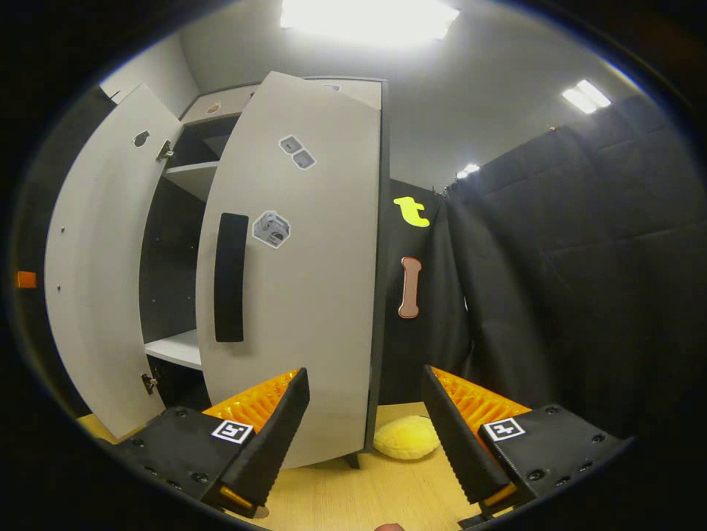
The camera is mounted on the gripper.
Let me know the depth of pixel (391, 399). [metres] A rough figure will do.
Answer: 0.90 metres
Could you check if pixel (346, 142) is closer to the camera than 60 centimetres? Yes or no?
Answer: Yes
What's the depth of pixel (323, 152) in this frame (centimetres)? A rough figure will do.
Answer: 30 centimetres
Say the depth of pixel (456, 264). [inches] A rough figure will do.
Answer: 46 inches
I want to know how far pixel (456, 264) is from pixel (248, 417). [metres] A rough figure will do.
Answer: 1.23 metres
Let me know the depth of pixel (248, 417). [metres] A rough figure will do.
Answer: 0.08 metres
